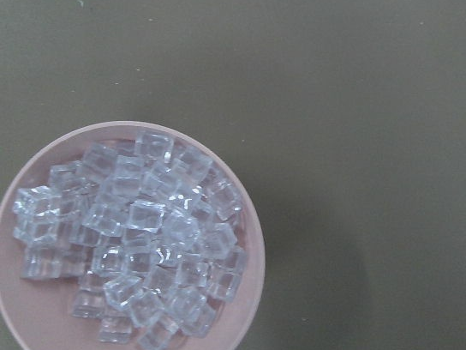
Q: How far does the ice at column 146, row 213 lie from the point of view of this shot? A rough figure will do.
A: about 32 centimetres
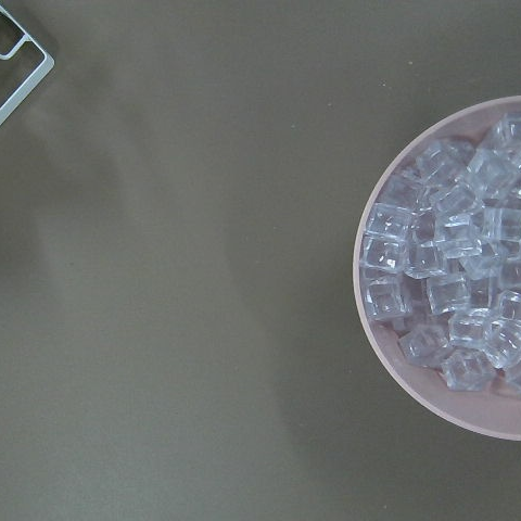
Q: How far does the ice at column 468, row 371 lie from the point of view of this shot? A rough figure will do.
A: about 34 centimetres
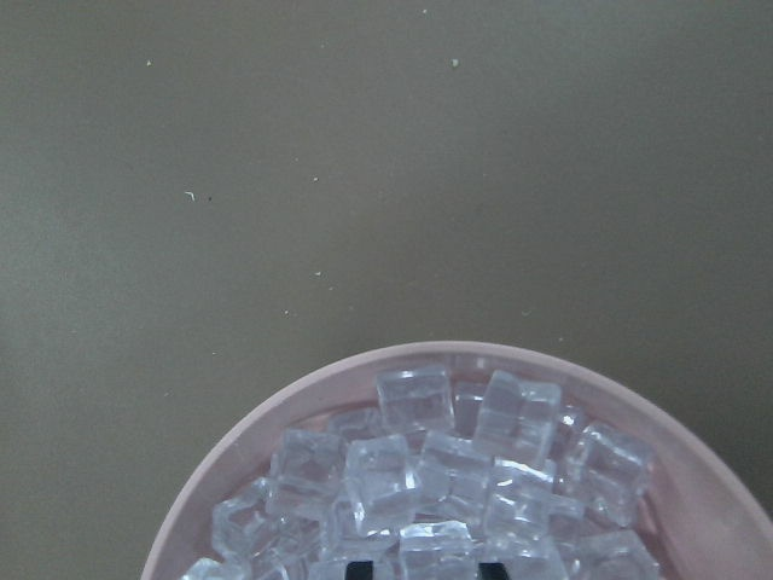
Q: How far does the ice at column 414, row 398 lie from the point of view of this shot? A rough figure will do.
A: about 19 centimetres
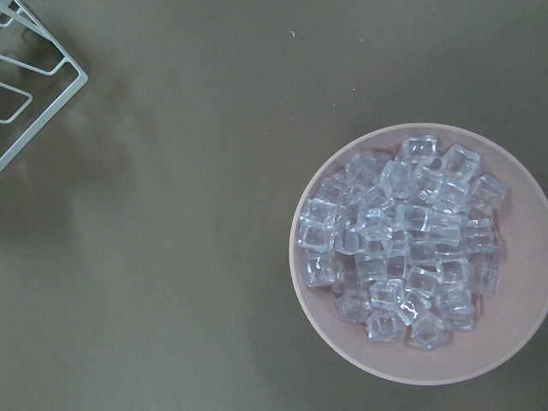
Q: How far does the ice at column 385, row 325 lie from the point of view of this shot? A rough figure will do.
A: about 35 centimetres
